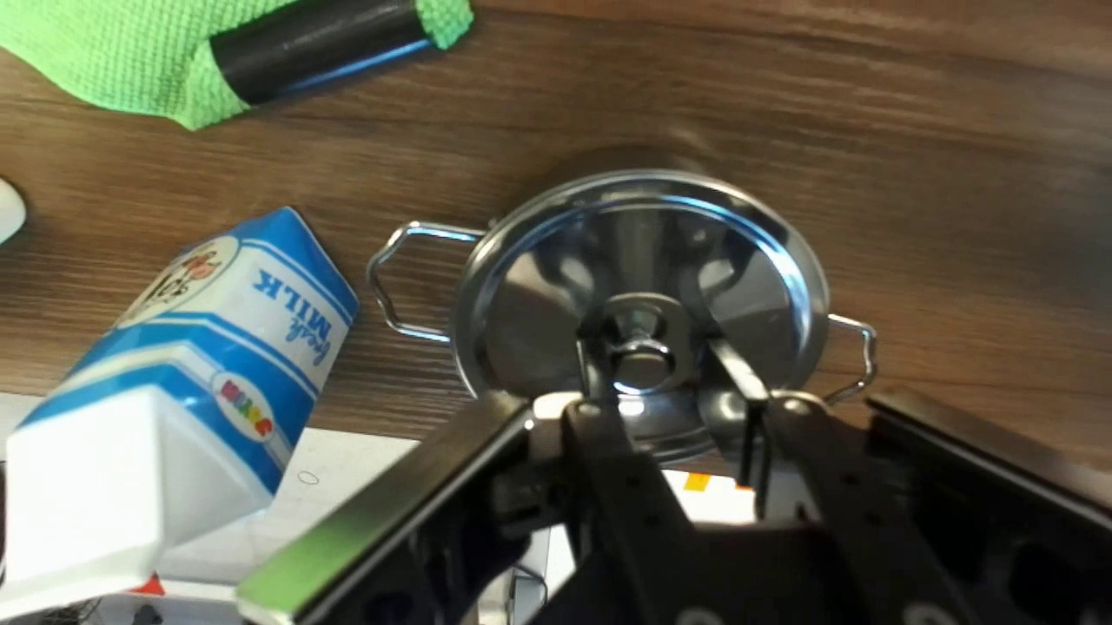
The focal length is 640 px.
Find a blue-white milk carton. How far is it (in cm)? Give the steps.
Position in the image: (235, 347)
Edges: (84, 356), (252, 513)
Size in the image = sqrt((252 - 84)^2 + (513 - 356)^2) = 230 px
Actual size: about 5.4 cm
Depth = focal length * actual size / size in the image = 640 * 5.4 / 230 = 15.0 cm
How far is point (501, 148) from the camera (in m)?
0.185
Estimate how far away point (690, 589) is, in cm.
7.3
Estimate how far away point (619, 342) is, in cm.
16.5
